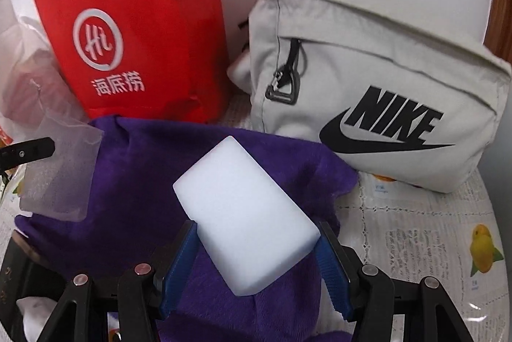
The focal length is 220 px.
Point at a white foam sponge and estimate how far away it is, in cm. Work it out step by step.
Pixel: (246, 222)
Edges: (205, 248), (278, 186)
Size in pixels = √((278 - 205)² + (248 - 186)²) = 96 px
Actual size ≈ 4.9 cm
Depth = focal length × actual size / size in pixels = 220 × 4.9 / 96 = 11.2 cm
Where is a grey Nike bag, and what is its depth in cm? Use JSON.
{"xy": [378, 84], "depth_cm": 16.3}
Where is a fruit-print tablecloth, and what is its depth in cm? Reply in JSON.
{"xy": [433, 248], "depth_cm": 16.6}
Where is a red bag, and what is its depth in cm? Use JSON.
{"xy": [135, 40], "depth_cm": 17.7}
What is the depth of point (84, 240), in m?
0.19
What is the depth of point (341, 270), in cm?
7.2
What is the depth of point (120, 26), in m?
0.16
